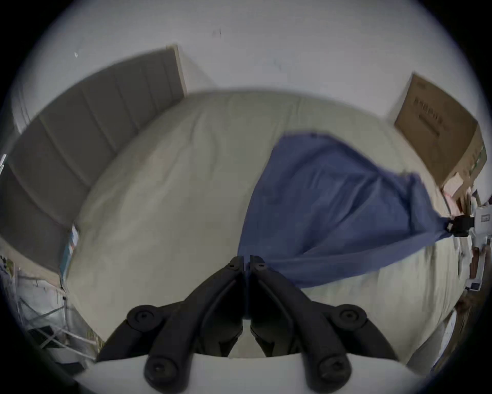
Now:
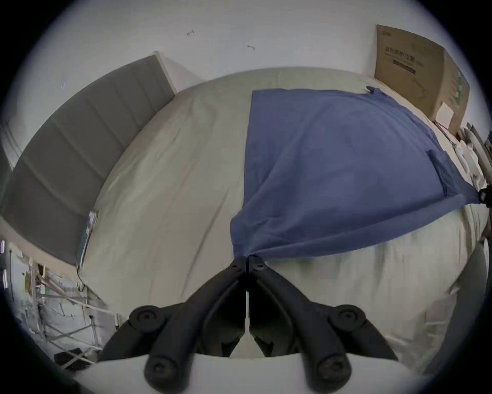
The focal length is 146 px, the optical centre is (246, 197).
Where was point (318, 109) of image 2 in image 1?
[337, 186]
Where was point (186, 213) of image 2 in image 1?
[169, 294]
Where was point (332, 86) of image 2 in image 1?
[355, 138]
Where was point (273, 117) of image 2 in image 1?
[282, 186]
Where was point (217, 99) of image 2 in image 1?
[225, 124]
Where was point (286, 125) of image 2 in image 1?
[295, 206]
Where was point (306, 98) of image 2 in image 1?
[326, 160]
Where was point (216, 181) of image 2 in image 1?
[202, 270]
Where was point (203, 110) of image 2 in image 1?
[205, 138]
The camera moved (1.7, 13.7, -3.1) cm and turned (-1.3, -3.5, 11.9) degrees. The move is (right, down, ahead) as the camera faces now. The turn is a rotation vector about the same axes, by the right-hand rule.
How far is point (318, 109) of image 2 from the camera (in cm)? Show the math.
In image 1: (337, 186)
Lens distortion: too large to triangulate
Depth ≈ 27.0 cm
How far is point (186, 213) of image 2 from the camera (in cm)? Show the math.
In image 1: (169, 294)
Lens distortion: too large to triangulate
Depth ≈ 20.7 cm
